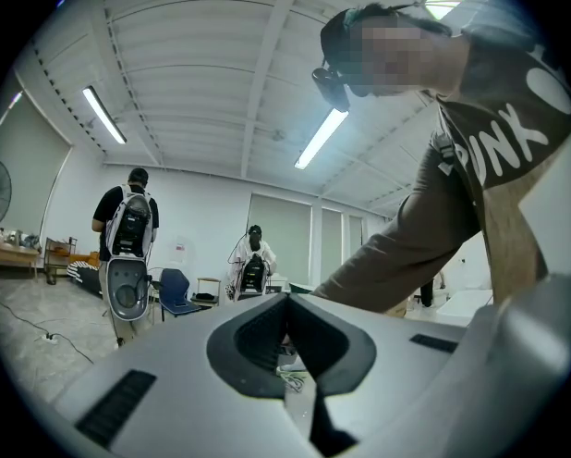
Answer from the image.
Question: What depth does the camera see the blue chair at? Tell me briefly.
Answer: Looks like 1.39 m.

Question: If I'm looking through this camera, how far away is point (x=207, y=256)? Tell me briefly.
Answer: Close to 2.44 m.

